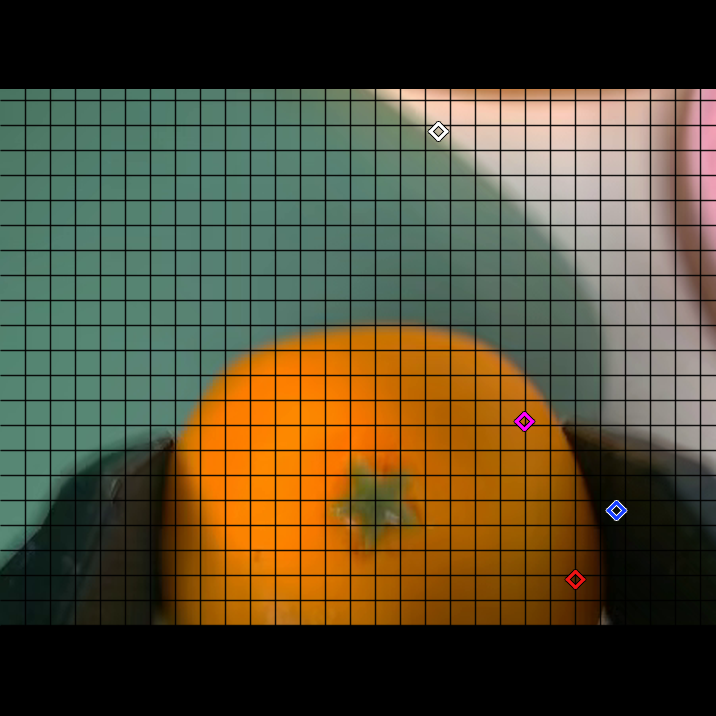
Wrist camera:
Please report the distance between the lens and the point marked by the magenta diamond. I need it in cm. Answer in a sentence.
The camera depth at the point marked by the magenta diamond is 8.7 cm.
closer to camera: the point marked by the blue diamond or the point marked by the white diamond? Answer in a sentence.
When the point marked by the blue diamond and the point marked by the white diamond are compared by distance to the camera, the closer is the point marked by the blue diamond.
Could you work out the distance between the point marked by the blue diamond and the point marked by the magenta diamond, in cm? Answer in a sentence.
The real-world distance between the point marked by the blue diamond and the point marked by the magenta diamond is approximately 1.6 cm.
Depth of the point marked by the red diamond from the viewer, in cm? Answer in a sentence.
In this image, the depth of the point marked by the red diamond is roughly 8.0 cm.
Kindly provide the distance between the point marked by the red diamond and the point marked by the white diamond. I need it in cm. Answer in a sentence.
The Euclidean distance from the point marked by the red diamond to the point marked by the white diamond measures 14.6 cm.
